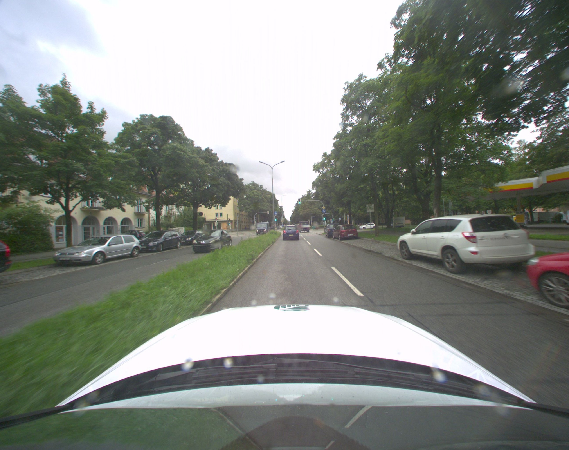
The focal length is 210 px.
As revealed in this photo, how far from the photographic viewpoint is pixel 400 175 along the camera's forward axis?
24688 mm

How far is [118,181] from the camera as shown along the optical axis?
12.4 metres

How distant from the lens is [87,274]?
8.19m

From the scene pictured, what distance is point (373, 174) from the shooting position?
18.9 meters

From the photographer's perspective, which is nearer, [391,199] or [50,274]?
[50,274]

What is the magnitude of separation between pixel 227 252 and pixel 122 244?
8.13 meters

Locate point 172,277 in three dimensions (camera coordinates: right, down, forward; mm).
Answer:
(-2704, 1235, 4982)

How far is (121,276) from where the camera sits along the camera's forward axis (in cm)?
741

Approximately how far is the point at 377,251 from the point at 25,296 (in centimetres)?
1298

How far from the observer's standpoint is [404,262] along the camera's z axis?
822 cm

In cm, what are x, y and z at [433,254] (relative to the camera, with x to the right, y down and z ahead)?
(485, 101, 712)

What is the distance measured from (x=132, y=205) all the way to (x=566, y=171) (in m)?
31.8

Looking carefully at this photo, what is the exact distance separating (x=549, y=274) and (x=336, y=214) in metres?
69.4

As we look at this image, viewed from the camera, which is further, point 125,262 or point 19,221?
point 19,221

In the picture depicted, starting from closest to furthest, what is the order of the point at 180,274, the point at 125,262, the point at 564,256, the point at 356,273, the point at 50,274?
the point at 564,256, the point at 180,274, the point at 356,273, the point at 50,274, the point at 125,262

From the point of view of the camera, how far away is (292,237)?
2074 cm

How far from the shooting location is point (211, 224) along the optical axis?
249 ft

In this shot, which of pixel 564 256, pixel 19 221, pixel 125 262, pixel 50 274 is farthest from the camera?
pixel 19 221

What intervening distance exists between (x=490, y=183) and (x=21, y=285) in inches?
1221

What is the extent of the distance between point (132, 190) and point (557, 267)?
19.2m

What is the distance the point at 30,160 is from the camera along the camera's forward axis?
1053 cm

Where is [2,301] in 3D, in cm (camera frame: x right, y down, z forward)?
(-689, 185, 514)

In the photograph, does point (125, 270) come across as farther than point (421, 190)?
No
